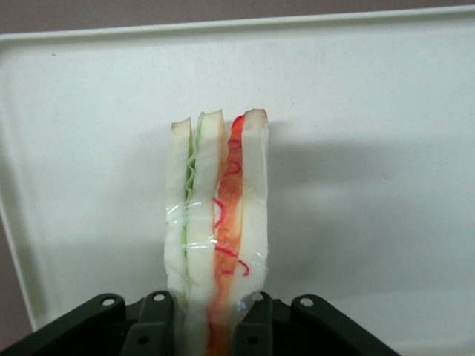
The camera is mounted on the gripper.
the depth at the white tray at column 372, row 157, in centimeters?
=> 21.2 cm
